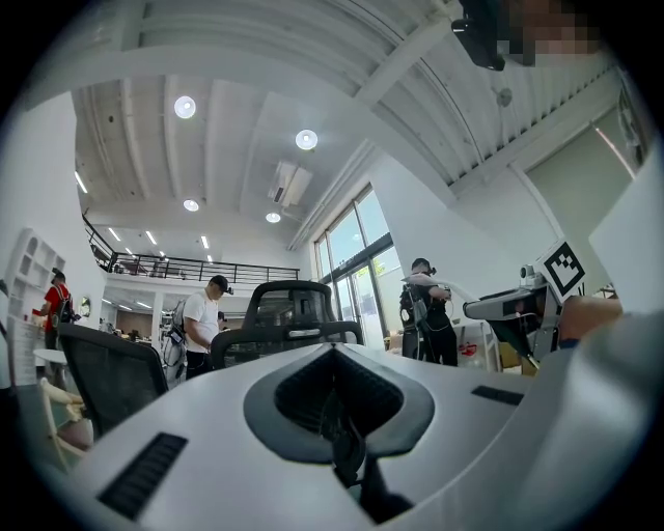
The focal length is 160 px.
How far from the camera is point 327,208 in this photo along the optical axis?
482.9 centimetres

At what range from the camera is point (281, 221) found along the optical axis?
5872 millimetres

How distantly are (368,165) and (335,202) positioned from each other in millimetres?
1439

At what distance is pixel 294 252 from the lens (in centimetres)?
651.4

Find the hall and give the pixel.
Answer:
(203, 327)

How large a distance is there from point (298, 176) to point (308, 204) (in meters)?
1.243

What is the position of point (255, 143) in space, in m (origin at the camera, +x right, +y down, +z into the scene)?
(-1.993, -3.336, 3.329)

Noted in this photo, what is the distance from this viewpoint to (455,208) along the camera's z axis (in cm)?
188.8

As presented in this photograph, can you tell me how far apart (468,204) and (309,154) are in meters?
3.924

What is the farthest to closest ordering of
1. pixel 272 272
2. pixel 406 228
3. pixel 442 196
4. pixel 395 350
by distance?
pixel 272 272 → pixel 406 228 → pixel 395 350 → pixel 442 196

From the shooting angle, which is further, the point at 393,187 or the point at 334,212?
the point at 334,212

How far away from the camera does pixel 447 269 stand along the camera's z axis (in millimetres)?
1989

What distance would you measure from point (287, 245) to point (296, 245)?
0.377 m

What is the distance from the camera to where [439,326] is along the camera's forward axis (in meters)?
1.257

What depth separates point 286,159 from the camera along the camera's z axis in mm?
3855

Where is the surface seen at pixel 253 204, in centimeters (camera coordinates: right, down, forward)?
(-272.1, -223.9, 505.5)

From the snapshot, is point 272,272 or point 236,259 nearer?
point 236,259

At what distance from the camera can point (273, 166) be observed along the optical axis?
4003 millimetres
